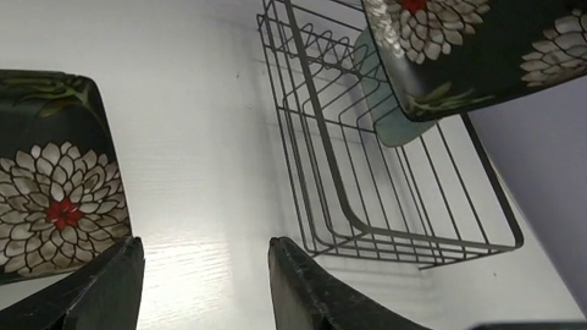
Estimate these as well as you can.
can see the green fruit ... false
lifted plate pixel ... <476, 4>
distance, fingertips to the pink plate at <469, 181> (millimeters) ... not in view
